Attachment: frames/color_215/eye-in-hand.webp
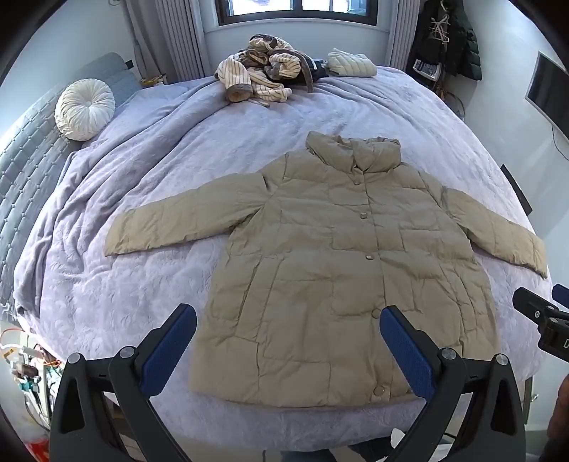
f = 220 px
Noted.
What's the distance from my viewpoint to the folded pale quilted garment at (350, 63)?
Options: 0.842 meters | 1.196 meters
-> 0.842 meters
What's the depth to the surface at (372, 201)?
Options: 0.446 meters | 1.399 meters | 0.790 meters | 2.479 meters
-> 0.446 meters
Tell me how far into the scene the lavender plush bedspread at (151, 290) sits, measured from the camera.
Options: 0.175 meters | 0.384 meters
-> 0.384 meters
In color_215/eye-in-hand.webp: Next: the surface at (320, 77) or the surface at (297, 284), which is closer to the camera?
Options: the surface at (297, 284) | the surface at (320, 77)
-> the surface at (297, 284)
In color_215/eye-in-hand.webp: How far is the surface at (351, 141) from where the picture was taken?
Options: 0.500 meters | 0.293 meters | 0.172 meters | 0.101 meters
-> 0.500 meters
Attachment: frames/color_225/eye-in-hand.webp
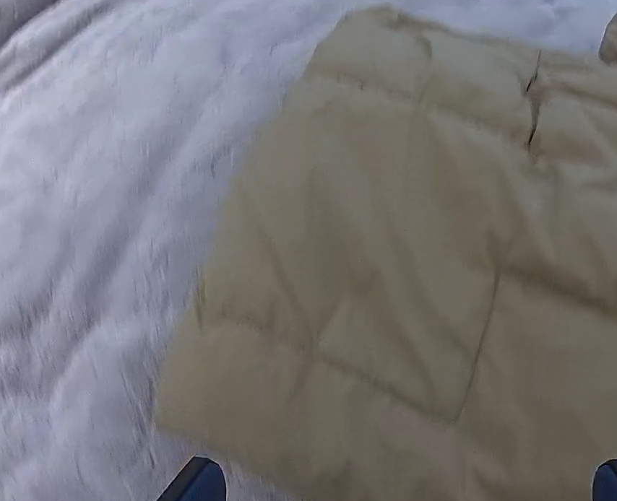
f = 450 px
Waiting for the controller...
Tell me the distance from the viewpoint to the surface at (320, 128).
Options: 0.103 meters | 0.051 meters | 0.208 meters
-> 0.208 meters
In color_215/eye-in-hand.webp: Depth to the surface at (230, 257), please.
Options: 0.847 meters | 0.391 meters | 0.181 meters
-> 0.391 meters
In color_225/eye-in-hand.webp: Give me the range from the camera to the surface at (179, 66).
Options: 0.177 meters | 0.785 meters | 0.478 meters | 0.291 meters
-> 0.291 meters
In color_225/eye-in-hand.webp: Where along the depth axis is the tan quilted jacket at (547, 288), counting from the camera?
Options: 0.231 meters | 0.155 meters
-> 0.155 meters
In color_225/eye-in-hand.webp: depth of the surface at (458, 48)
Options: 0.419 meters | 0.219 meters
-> 0.219 meters
